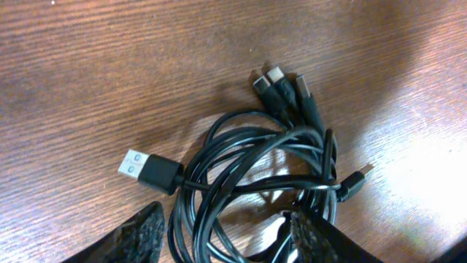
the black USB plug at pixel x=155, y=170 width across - 0.014 meters.
